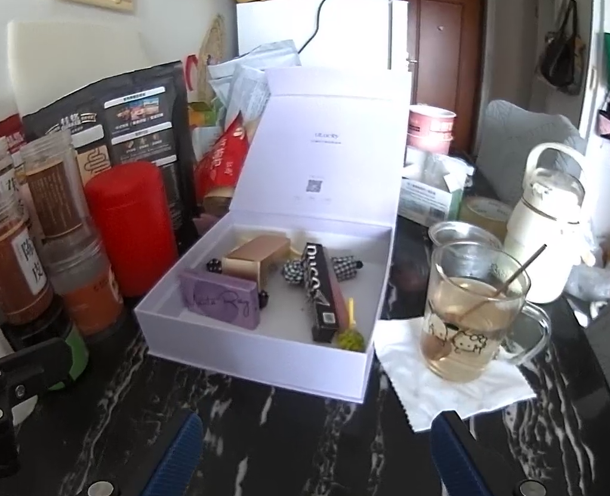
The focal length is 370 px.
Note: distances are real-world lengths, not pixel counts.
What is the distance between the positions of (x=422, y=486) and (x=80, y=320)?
36.7 cm

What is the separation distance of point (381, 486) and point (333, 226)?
31.5cm

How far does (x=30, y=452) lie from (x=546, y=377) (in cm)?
51.5

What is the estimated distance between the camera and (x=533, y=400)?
0.905 ft

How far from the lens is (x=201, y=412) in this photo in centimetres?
28.5

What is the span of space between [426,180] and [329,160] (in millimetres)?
174

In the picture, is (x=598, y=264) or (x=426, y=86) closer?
(x=598, y=264)

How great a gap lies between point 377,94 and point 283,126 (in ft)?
0.494

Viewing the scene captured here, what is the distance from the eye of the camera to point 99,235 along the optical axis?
35.3cm

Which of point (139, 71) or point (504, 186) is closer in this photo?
point (139, 71)

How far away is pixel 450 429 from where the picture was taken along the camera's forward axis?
0.092 meters

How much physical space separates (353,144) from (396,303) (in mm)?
230

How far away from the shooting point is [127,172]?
0.392m

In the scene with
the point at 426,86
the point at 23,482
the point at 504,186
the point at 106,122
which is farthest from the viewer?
the point at 426,86

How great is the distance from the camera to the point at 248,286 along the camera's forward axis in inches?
13.81

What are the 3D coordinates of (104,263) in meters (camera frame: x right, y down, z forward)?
(-0.215, 0.008, 0.353)

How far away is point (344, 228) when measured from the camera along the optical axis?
18.21 inches

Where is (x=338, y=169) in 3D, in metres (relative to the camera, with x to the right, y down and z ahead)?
(0.044, -0.106, 0.487)

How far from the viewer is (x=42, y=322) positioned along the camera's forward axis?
0.278 metres

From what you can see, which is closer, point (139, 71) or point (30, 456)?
point (30, 456)

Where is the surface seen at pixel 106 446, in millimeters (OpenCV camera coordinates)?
(-175, 161, 249)

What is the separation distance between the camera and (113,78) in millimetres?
417

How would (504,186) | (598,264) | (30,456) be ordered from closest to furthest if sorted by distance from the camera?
1. (30,456)
2. (504,186)
3. (598,264)
